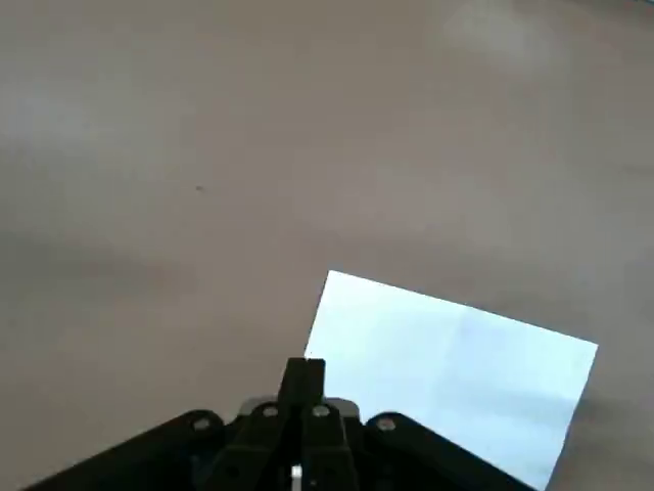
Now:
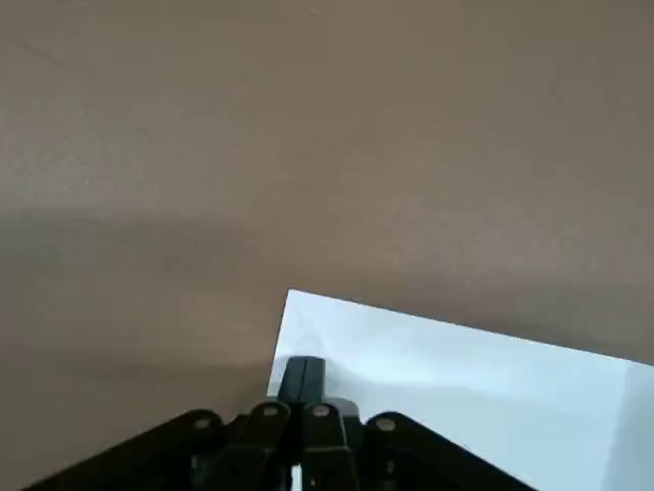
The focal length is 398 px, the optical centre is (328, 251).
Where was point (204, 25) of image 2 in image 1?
[300, 153]
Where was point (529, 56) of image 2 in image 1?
[440, 177]
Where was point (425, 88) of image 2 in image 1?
[393, 188]
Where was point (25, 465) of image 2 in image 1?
[214, 339]
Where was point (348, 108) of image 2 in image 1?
[359, 196]
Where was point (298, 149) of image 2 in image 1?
[336, 212]
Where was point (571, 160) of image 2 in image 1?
[452, 224]
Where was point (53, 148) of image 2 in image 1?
[231, 205]
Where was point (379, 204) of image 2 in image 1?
[368, 238]
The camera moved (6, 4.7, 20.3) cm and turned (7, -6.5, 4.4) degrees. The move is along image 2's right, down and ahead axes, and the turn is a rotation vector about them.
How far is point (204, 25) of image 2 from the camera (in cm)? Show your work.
In image 1: (300, 153)
Lens distortion: small
With the camera's turn undone = (300, 153) rotated by (-7, 6.5, -4.4) degrees = (340, 204)
Disparity in y = 204 - 25 = 179 px
Pixels from centre = 204 - 251 = -47 px
Depth = (focal length × move down - pixels from centre × move ahead) / disparity = (398 × 4.7 - (-47) × 20.3) / 179 = (1870.6 - (-954.1)) / 179 = 2824.7 / 179 = 15.8 cm
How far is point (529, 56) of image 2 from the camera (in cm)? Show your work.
In image 1: (440, 177)
Lens distortion: small
With the camera's turn undone = (440, 177) rotated by (-7, 6.5, -4.4) degrees = (484, 214)
Disparity in y = 214 - 56 = 158 px
Pixels from centre = 214 - 251 = -37 px
Depth = (focal length × move down - pixels from centre × move ahead) / disparity = (398 × 4.7 - (-37) × 20.3) / 158 = (1870.6 - (-751.1)) / 158 = 2621.7 / 158 = 16.6 cm
